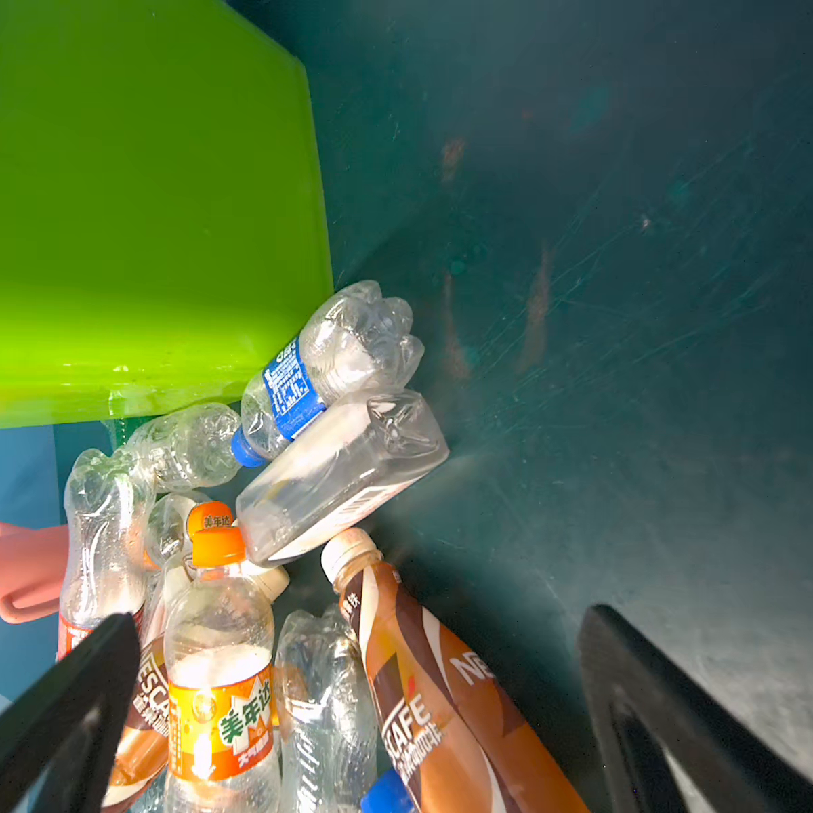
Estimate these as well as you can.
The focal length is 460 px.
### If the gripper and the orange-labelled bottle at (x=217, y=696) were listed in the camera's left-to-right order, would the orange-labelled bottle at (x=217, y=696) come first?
yes

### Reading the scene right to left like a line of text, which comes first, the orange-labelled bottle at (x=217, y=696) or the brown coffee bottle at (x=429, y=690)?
the brown coffee bottle

